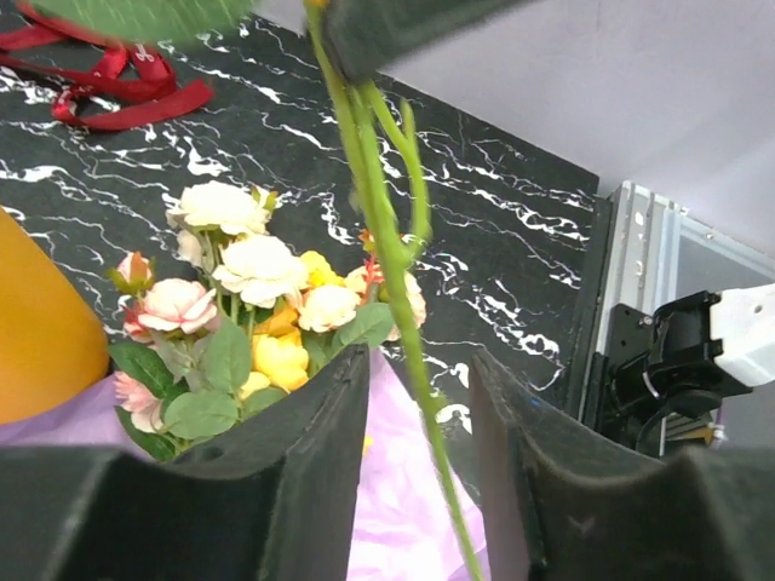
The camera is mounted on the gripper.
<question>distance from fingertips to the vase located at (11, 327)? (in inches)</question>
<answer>10.0in</answer>
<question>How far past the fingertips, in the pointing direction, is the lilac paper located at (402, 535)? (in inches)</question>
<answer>1.5in</answer>
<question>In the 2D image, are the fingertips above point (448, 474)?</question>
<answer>yes</answer>
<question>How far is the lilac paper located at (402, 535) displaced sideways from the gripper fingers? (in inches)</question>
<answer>0.6in to the left</answer>
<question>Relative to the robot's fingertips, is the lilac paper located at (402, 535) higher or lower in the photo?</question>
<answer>lower</answer>
